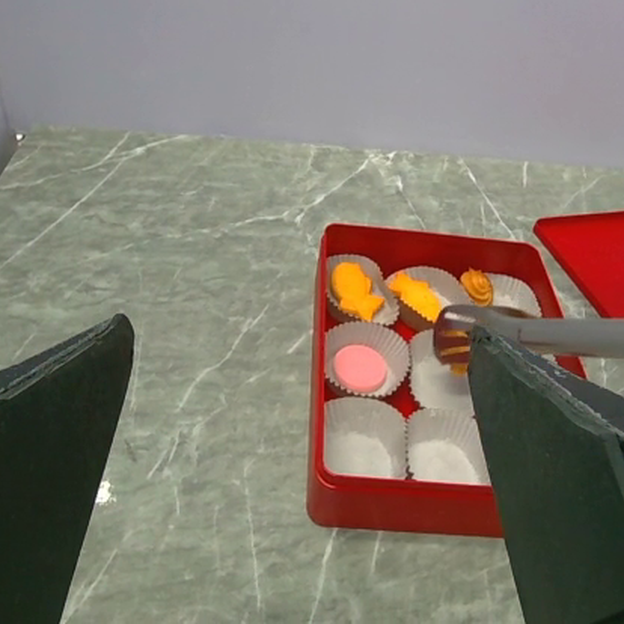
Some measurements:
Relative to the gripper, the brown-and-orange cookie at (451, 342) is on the right.
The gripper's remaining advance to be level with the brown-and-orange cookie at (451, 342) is 16.2 centimeters.
